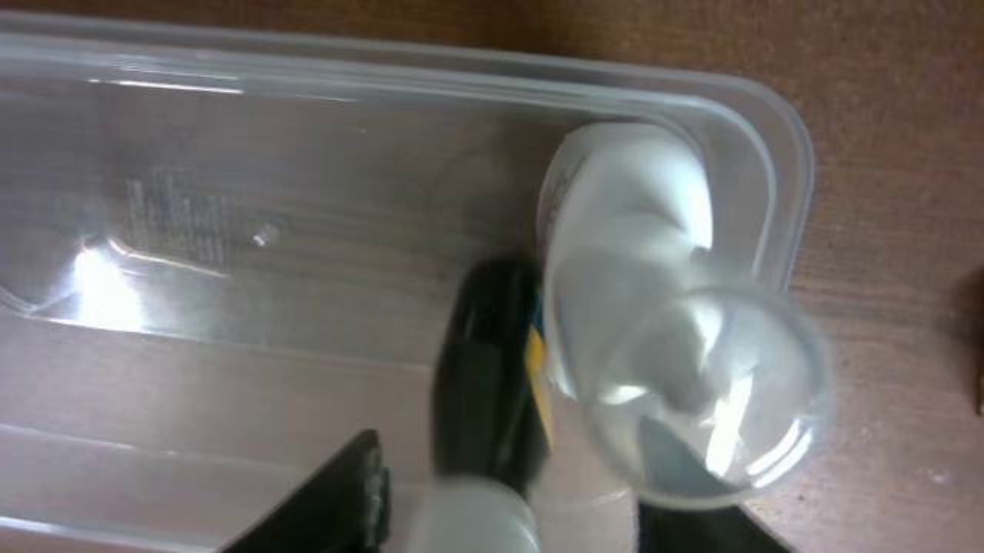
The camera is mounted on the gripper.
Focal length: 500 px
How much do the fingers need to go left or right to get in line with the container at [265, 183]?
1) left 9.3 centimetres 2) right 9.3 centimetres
1)
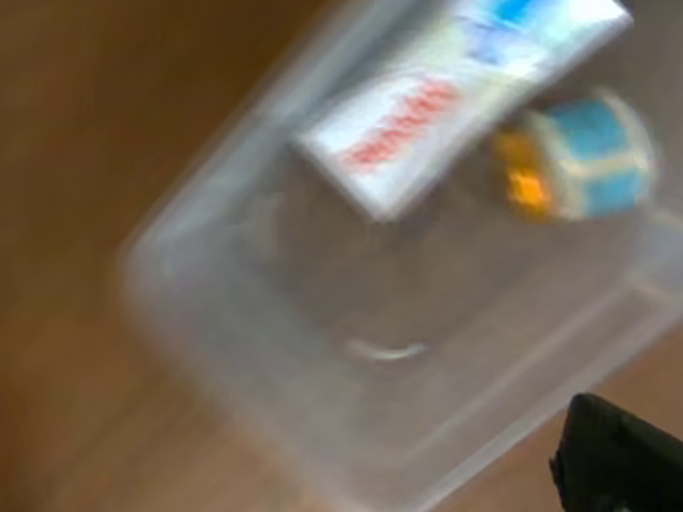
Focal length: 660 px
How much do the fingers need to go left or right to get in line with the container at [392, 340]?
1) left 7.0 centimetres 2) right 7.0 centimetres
2)
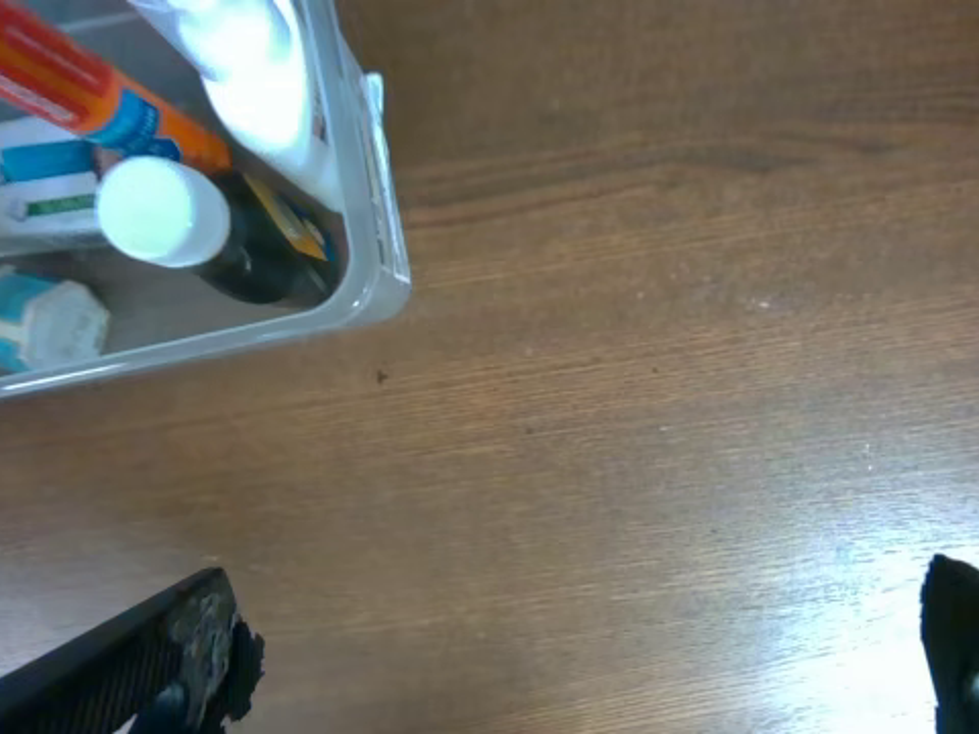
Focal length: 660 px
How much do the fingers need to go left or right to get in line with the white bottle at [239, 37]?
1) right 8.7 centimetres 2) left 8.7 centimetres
2)
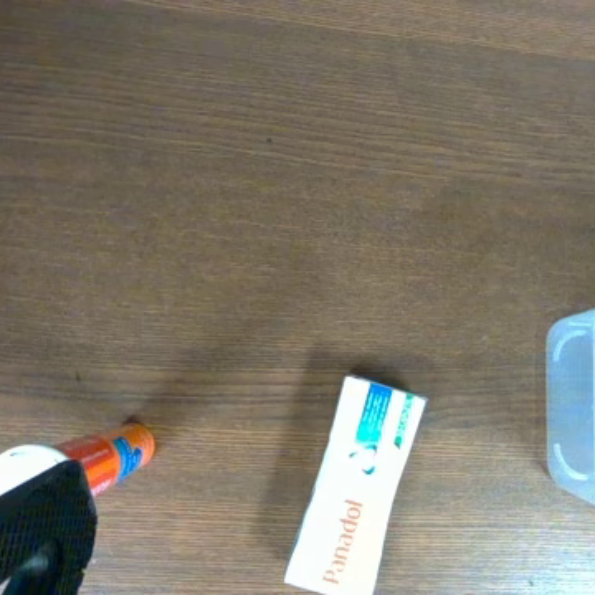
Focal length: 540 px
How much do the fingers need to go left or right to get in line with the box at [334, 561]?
Left 1.2 centimetres
